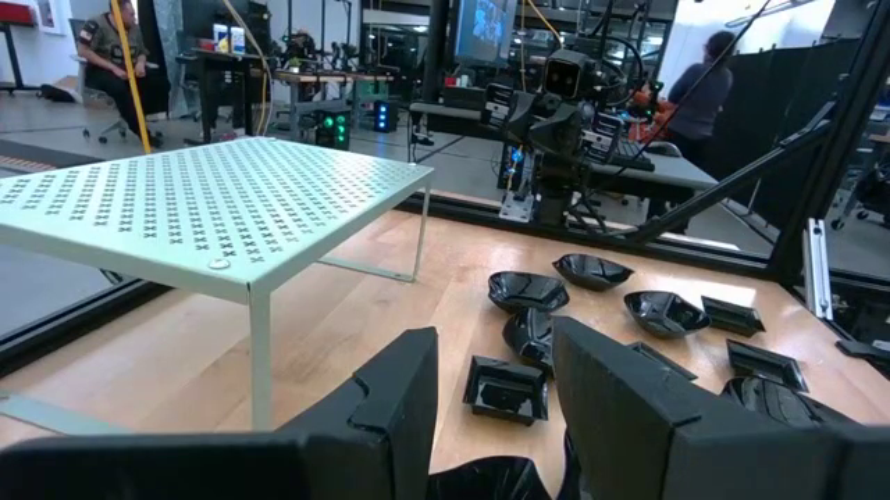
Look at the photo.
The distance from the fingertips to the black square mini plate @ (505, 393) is 25 centimetres.
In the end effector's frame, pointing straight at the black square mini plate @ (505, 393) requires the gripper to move down.
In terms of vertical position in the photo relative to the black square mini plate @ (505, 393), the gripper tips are further up.
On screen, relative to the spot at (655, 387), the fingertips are higher.
